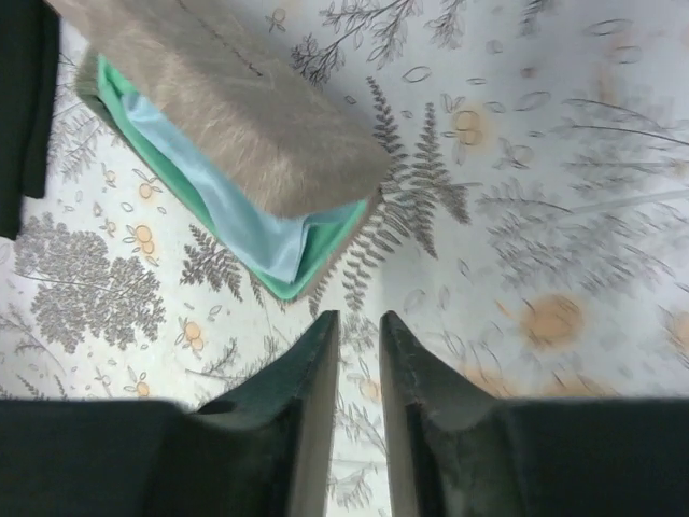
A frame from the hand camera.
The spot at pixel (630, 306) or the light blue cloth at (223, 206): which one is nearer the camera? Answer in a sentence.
Weighing the spot at pixel (630, 306) against the light blue cloth at (223, 206) for camera distance, the nearer is the spot at pixel (630, 306).
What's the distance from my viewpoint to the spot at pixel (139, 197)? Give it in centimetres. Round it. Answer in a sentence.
The spot at pixel (139, 197) is at a depth of 26 centimetres.
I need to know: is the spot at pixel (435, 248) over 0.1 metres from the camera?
yes
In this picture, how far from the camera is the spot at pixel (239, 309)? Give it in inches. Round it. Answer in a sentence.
The camera sees the spot at pixel (239, 309) at a depth of 10 inches.
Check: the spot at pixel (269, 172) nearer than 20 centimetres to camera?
yes
